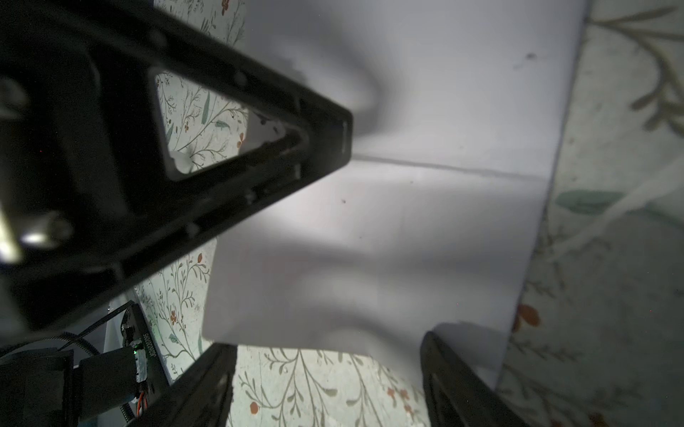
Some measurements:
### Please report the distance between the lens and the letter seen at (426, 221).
0.097 meters

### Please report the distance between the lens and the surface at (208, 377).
0.073 meters

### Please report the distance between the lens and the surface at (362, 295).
0.116 meters

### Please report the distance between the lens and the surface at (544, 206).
0.075 meters

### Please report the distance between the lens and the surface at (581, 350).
0.069 meters

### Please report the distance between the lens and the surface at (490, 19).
0.081 meters

